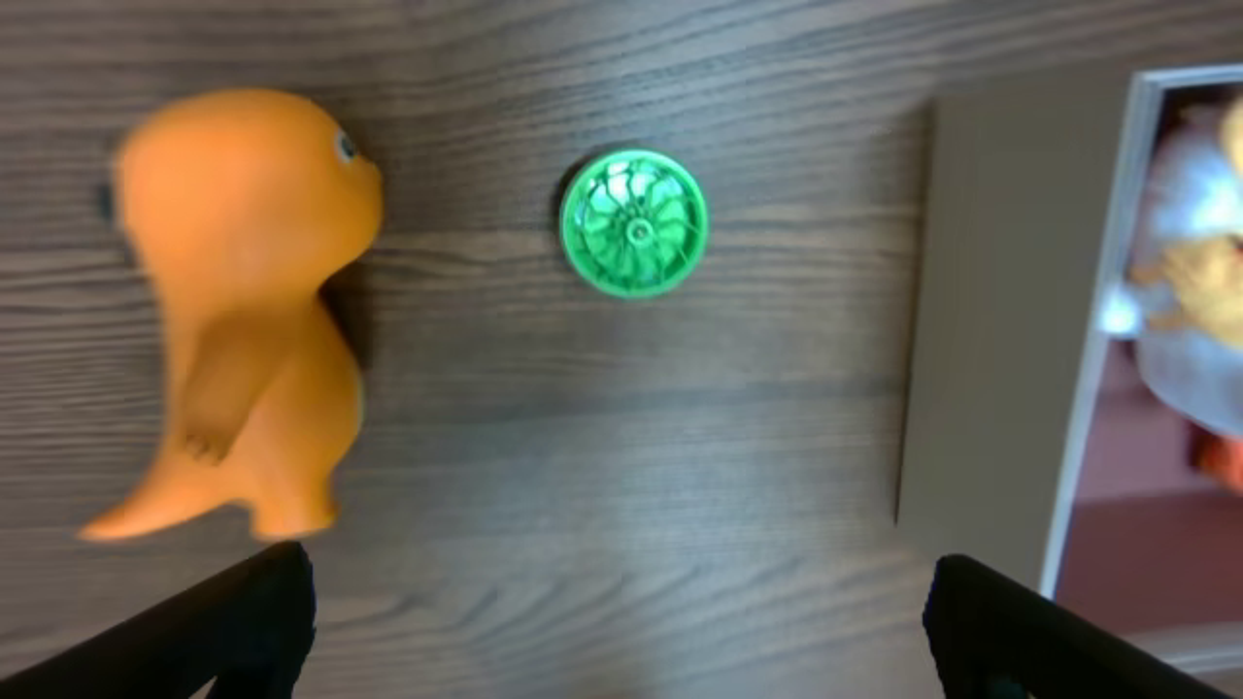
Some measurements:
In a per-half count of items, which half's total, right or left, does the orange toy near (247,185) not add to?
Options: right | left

right

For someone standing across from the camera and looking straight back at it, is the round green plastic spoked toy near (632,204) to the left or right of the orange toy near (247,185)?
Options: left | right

left

